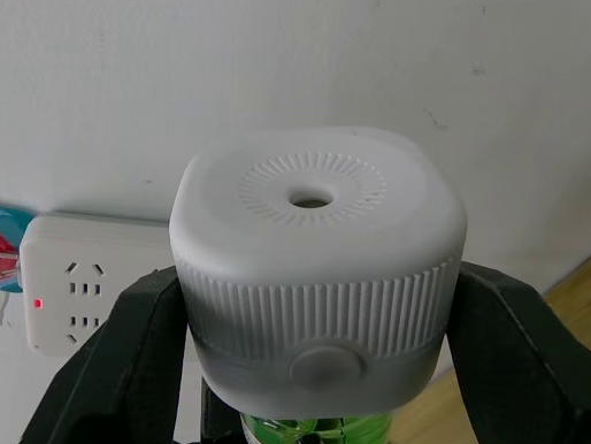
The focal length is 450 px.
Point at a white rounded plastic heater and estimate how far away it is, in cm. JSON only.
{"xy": [317, 255], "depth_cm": 7.2}
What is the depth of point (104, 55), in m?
0.18
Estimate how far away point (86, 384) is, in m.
0.06
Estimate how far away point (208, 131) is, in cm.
21.0
